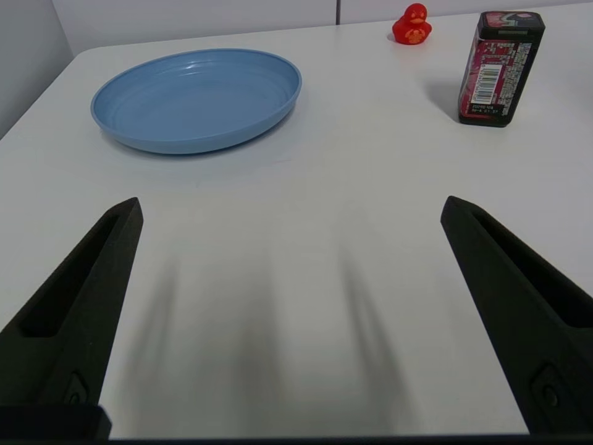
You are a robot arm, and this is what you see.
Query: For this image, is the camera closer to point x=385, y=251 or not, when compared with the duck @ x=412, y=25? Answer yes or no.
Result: yes
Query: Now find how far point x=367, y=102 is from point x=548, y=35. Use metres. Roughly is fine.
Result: I get 0.29m.
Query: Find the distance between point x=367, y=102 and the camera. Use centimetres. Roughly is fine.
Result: 40cm, roughly.
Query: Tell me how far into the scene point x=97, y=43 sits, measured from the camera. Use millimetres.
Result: Looks like 578mm.
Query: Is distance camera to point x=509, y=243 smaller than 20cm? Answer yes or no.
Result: yes
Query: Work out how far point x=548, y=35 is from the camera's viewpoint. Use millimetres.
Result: Point x=548, y=35 sits about 510mm away.
